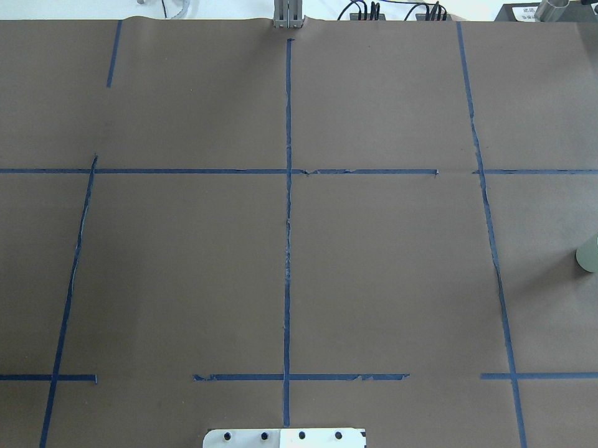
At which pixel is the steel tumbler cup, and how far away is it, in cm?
(546, 12), 107.7 cm
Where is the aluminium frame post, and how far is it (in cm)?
(287, 14), 99.2 cm
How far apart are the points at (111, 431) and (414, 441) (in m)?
0.503
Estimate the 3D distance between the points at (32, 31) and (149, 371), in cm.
83.9
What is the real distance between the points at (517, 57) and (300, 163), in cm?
57.3
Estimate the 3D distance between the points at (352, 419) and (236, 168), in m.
0.521
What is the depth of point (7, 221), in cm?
85.2
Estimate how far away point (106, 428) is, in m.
0.724
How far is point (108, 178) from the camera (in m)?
0.889
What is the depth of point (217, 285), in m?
0.814
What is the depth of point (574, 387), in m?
0.756
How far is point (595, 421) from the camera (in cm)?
73.6
